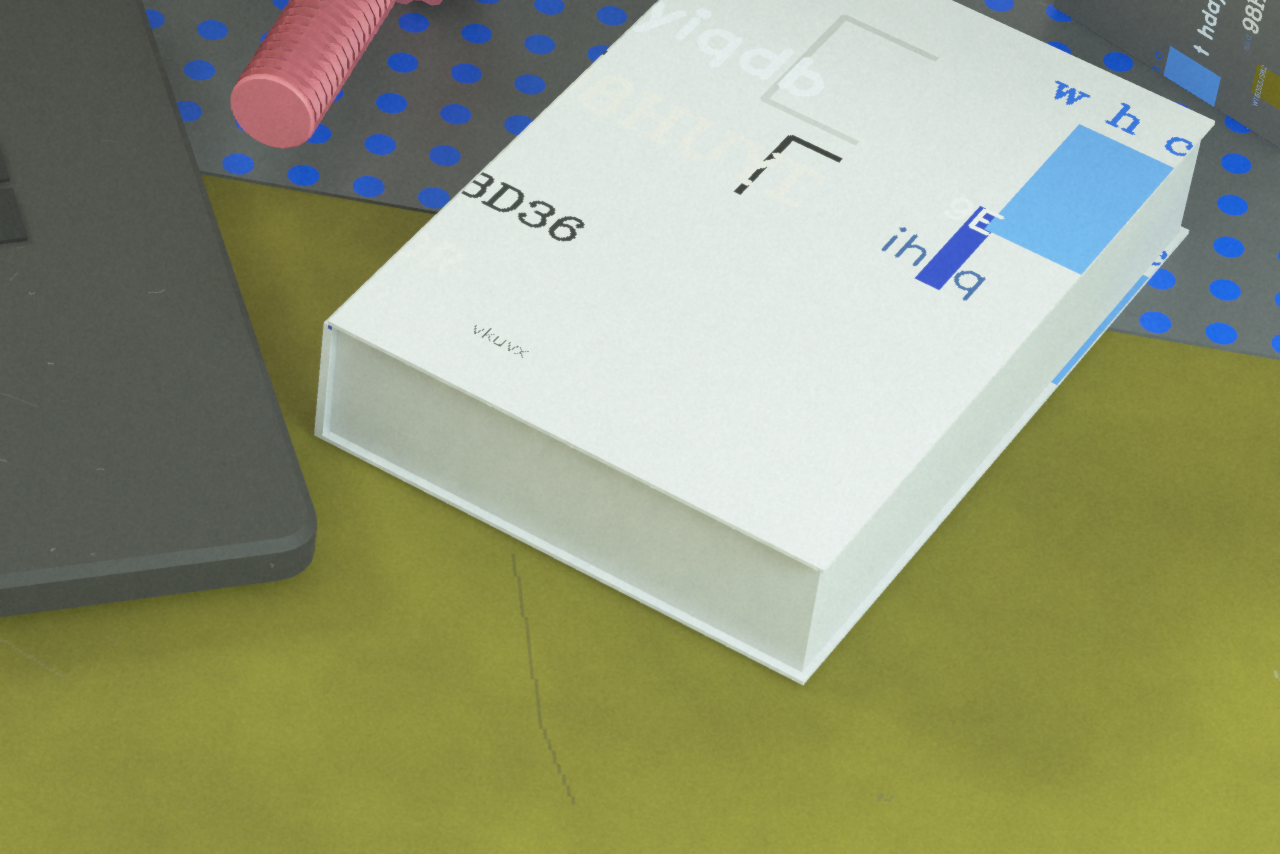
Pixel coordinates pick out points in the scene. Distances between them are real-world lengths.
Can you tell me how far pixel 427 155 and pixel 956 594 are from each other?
166 mm

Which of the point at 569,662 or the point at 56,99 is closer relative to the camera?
the point at 569,662

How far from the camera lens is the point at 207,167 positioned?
3.730 feet

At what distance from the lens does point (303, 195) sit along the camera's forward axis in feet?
3.724

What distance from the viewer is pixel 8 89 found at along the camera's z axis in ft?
3.709

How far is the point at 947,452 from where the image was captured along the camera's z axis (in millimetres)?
1067

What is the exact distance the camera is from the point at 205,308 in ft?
3.566

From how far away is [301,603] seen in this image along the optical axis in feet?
3.433

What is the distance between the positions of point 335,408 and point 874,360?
11.1 cm

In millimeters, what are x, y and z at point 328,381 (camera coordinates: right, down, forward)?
(-64, -9, 1069)

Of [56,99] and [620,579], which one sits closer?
[620,579]

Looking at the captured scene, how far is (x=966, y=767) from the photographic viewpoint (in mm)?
1033

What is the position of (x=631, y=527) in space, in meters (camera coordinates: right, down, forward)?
(-0.002, 0.020, 1.047)

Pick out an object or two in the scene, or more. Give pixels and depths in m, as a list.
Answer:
- book [762, 301]: 1.075 m

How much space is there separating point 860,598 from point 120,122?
198 mm

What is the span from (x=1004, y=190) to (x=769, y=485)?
0.355 feet

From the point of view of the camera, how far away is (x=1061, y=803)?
102.9cm
